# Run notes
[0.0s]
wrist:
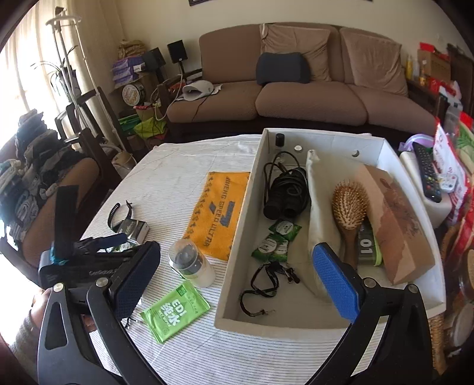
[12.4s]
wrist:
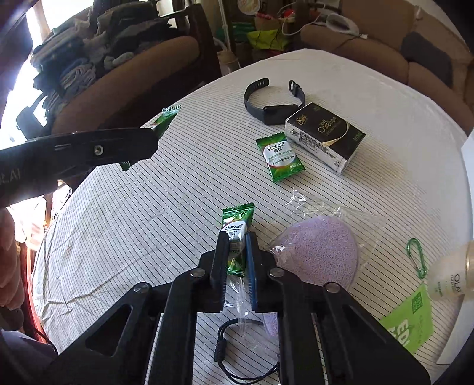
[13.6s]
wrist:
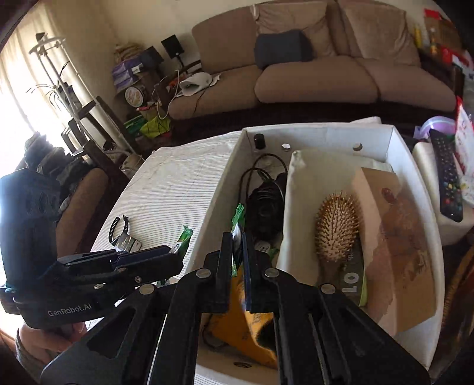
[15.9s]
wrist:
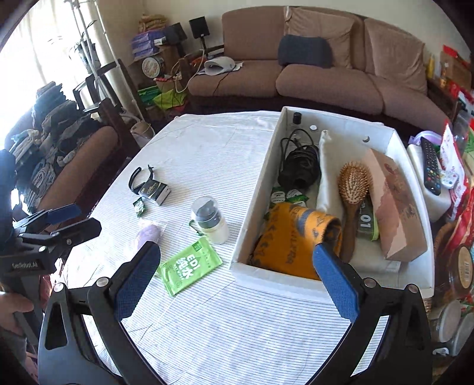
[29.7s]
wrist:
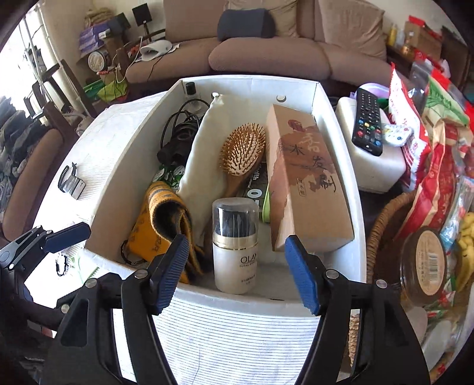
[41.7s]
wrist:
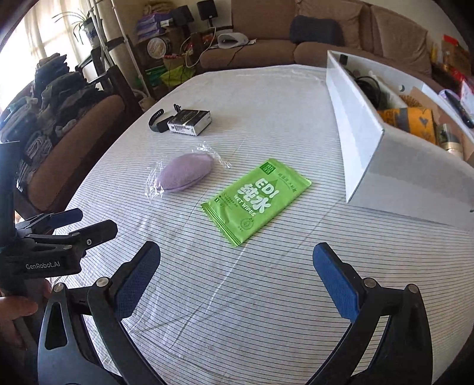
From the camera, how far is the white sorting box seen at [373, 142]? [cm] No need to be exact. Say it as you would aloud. Twelve centimetres.
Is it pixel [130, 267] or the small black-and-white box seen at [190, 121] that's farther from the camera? The small black-and-white box seen at [190, 121].
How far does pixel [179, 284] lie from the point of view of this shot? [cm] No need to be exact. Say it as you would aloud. Seventeen centimetres.
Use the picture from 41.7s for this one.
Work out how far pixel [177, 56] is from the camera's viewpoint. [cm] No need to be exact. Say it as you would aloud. One hundred nine centimetres.
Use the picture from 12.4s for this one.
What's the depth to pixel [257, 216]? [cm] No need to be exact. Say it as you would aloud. Fifteen centimetres.
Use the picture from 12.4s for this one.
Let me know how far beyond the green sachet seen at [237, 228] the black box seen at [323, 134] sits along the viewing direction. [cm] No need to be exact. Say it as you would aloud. Three centimetres.
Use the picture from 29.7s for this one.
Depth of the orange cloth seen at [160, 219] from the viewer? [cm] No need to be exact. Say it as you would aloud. Eighteen centimetres.
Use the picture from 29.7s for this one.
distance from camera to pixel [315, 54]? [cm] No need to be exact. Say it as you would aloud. Seventy centimetres.
